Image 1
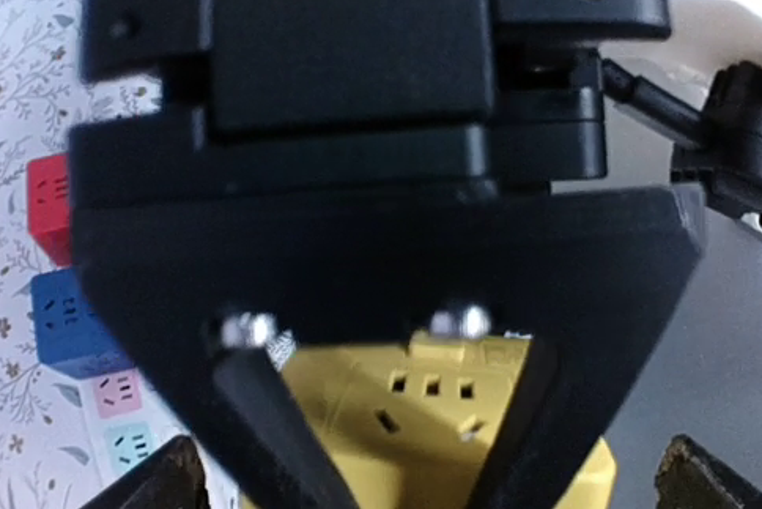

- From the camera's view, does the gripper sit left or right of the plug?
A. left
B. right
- B
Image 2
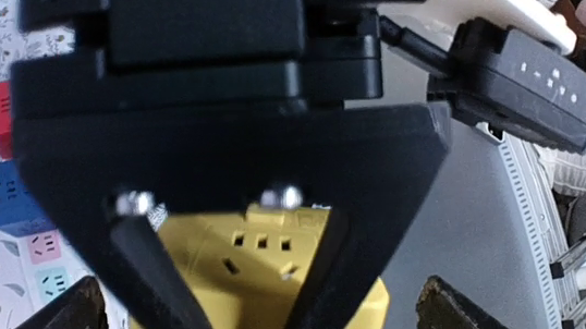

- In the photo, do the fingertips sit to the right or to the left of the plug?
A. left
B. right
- B
